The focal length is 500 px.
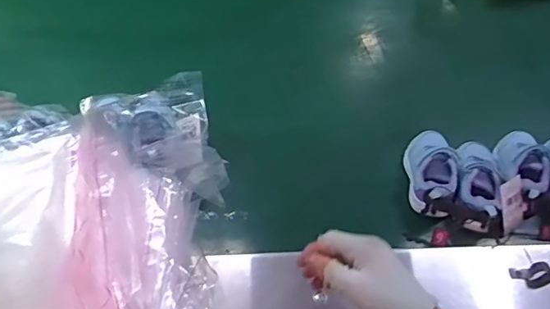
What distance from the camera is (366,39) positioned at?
3.547ft

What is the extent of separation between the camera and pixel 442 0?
4.028 ft

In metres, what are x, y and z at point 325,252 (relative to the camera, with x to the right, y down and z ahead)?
(0.053, 0.102, 0.519)

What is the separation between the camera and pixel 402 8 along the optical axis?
124.7cm

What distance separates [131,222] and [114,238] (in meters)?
0.034

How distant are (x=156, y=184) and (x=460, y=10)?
1022 mm

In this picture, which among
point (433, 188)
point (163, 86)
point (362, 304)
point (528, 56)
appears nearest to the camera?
point (362, 304)

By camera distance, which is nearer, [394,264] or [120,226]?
[120,226]

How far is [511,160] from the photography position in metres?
0.770

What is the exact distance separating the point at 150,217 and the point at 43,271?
9.6cm

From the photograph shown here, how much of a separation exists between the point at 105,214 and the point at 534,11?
1.254 m

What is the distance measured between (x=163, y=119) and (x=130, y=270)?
0.367m

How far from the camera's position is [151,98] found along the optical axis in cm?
75.5

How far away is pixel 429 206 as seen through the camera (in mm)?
700

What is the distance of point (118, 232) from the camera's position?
16.28 inches

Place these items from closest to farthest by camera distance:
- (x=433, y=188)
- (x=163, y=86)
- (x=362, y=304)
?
(x=362, y=304), (x=433, y=188), (x=163, y=86)

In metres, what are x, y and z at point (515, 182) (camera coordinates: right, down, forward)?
(0.349, 0.040, 0.718)

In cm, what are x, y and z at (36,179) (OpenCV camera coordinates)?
(-23.2, 2.4, 48.6)

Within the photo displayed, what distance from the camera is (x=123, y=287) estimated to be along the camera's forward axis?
36.9 centimetres

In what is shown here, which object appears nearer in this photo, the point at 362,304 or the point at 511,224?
the point at 362,304

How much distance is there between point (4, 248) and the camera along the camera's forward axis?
1.453 feet

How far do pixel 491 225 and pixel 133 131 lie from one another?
515mm

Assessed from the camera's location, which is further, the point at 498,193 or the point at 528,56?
the point at 528,56
